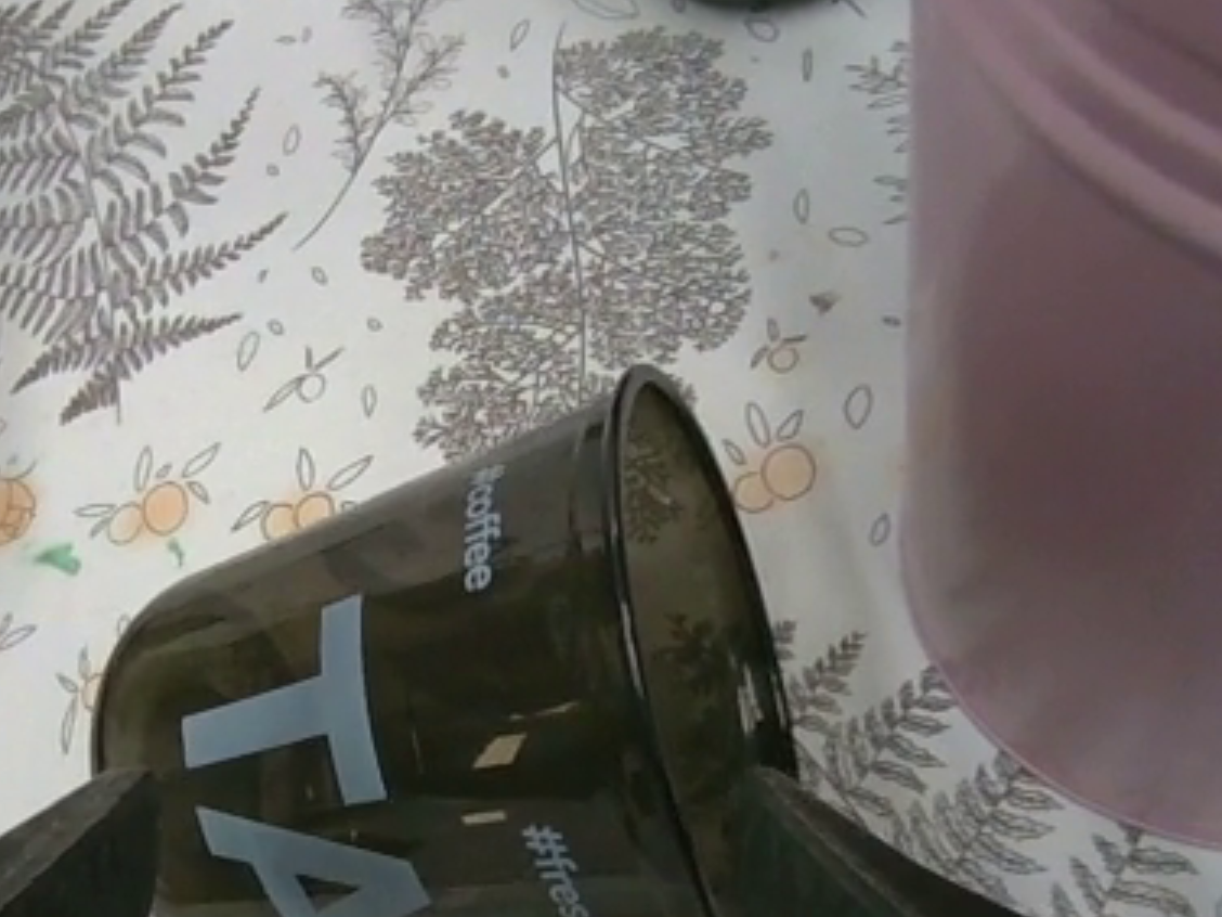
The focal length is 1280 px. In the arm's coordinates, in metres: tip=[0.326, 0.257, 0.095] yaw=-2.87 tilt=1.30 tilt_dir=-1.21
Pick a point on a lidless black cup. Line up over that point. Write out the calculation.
Lidless black cup: at (443, 726)
Spot straight below the gripper: (441, 803)
Gap right in the picture ≈ 0.001 m
Gap up in the picture ≈ 0.008 m
Picture right, in the arm's axes = (cos(yaw), sin(yaw)) = (cos(-2.87), sin(-2.87)) = (-0.963, -0.268)
Picture up, in the arm's axes = (-sin(yaw), cos(yaw)) = (0.268, -0.963)
Move = gap right × picture right + gap up × picture up = 0.001 × (-0.963, -0.268) + 0.008 × (0.268, -0.963) = (0.001, -0.008) m
Target = tip + move = (0.326, 0.257) + (0.001, -0.008) = (0.327, 0.249) m
Length of the move = √(0.001² + (-0.008)²) = 0.008 m
Lined up already (within 0.02 m)? 0.008 < 0.02, so yes
